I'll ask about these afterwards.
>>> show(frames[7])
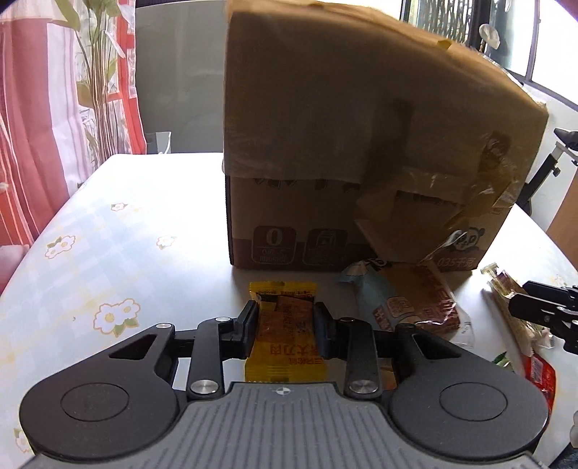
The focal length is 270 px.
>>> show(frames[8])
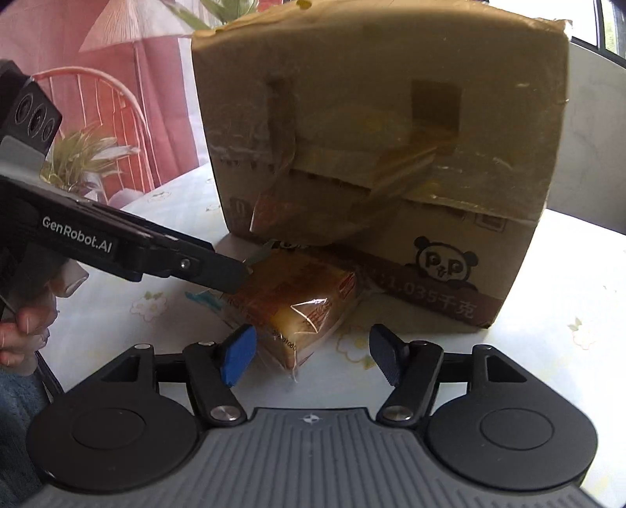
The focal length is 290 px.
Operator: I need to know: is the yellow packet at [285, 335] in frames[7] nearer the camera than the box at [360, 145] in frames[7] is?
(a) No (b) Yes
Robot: b
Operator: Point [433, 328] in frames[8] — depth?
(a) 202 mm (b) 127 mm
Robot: a
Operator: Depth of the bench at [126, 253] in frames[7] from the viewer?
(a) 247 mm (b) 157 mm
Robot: a
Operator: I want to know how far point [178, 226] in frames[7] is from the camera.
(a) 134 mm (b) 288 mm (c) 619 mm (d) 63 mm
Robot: b
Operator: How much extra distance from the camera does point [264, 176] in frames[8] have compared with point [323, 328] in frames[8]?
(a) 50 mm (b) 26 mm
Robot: a
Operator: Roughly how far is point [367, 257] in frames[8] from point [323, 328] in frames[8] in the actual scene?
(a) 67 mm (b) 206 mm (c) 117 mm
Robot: a
